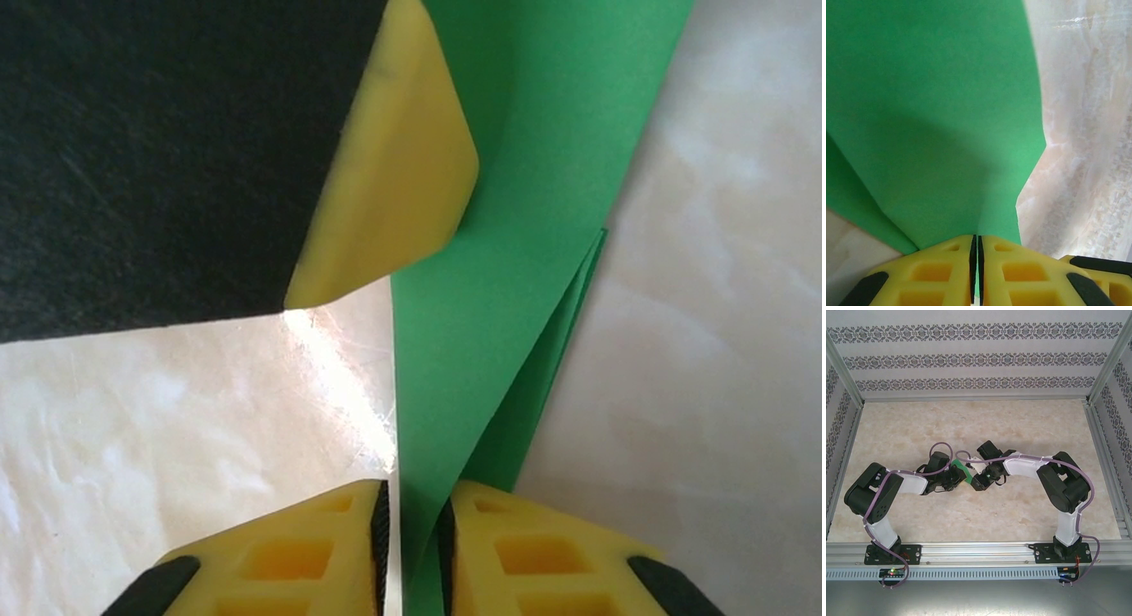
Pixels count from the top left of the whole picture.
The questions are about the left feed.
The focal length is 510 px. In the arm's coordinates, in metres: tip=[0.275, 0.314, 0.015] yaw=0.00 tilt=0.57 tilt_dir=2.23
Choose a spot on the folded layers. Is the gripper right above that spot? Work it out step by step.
Folded layers: pixel (513, 257)
Going straight down, the gripper lands at: (415, 503)
Gap right in the image ~ 0.018 m
Gap up in the image ~ 0.045 m
Image right, in the arm's axes = (cos(yaw), sin(yaw)) = (cos(0.00), sin(0.00)) = (1.000, 0.000)
Image up, in the arm's axes = (-sin(yaw), cos(yaw)) = (0.000, 1.000)
Move = gap right * image right + gap up * image up = 0.018 * (1.000, 0.000) + 0.045 * (0.000, 1.000) = (0.018, 0.045) m
New position = tip + move = (0.275, 0.314) + (0.018, 0.045) = (0.293, 0.359) m
Length of the move = sqrt(0.018**2 + 0.045**2) = 0.048 m
Lined up (within 0.02 m)? 0.048 >= 0.02, so no
